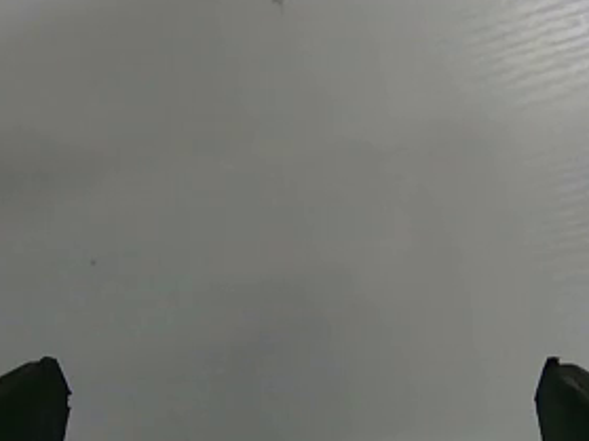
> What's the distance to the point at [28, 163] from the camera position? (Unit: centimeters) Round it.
25 cm
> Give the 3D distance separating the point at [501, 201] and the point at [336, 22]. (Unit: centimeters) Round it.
7 cm
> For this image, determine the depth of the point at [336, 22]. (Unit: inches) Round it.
9 in
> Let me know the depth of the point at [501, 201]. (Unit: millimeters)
237 mm
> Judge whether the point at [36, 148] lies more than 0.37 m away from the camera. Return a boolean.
False
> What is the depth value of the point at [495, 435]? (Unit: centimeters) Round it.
25 cm
